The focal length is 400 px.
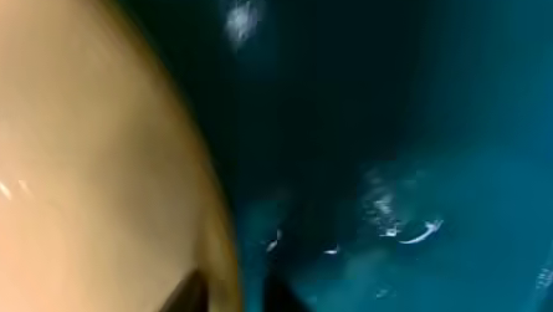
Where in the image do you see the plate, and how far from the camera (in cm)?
(3, 146), 8.9 cm

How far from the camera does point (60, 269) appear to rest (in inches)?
4.08

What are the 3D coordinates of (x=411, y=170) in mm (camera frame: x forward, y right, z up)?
(86, 28, -3)

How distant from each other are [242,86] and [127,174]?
34 millimetres

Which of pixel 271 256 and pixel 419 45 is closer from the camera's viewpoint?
pixel 419 45

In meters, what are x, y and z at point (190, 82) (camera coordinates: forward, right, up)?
(0.082, -0.018, 0.015)

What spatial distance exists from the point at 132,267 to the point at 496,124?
8.7 cm

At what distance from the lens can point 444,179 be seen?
0.284 ft

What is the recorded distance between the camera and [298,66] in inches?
3.10

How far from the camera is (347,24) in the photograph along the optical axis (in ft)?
0.244

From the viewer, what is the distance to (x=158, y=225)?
9.4 cm

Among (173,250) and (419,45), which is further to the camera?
(173,250)

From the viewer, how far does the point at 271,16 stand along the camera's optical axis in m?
0.075

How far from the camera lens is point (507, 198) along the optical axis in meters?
0.087

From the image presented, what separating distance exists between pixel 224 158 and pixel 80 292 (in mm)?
58

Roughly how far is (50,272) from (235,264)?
5.2 centimetres

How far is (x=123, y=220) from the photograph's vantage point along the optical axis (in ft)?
0.309
